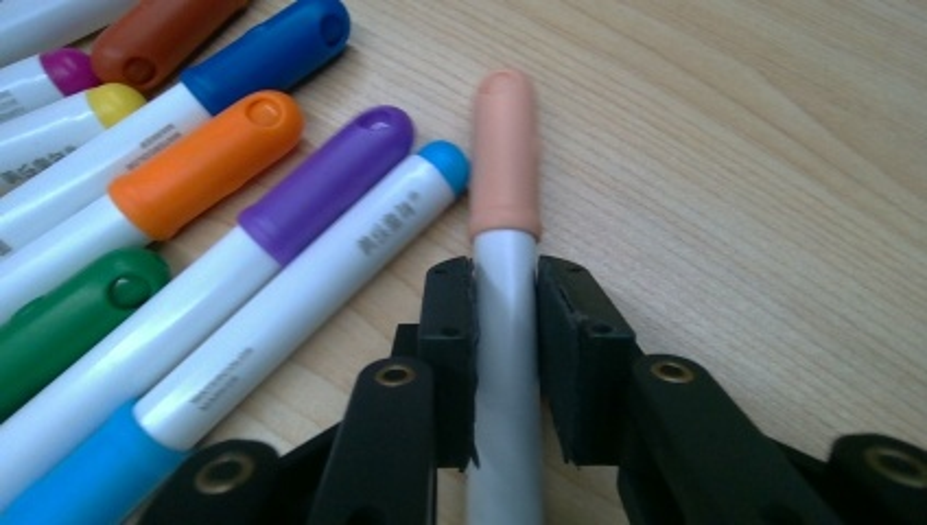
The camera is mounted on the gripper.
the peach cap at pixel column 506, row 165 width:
15 millimetres.
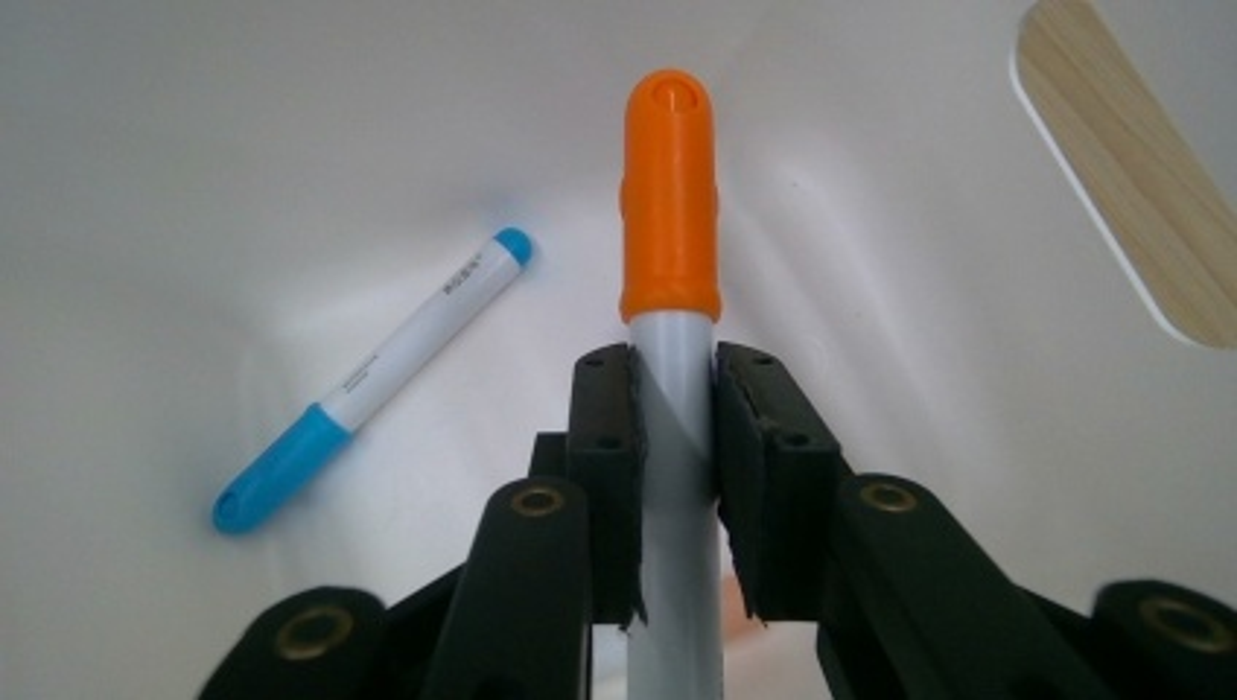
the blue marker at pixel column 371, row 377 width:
15 millimetres.
